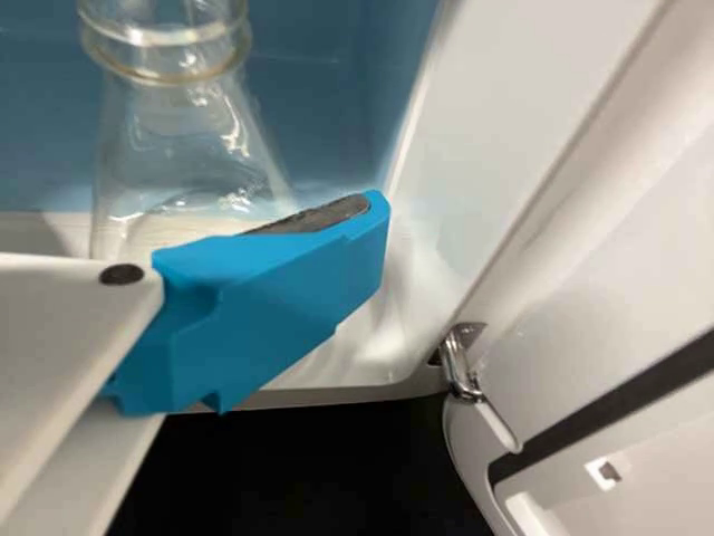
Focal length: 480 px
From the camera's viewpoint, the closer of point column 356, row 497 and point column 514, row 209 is point column 514, row 209.
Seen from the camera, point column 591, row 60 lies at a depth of 0.09m.
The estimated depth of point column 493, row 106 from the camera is 0.12m.
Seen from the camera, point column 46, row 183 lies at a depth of 0.23m.
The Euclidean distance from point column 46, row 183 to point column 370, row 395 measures 0.18m.
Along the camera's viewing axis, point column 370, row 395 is 0.20m out.
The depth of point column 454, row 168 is 0.15m.
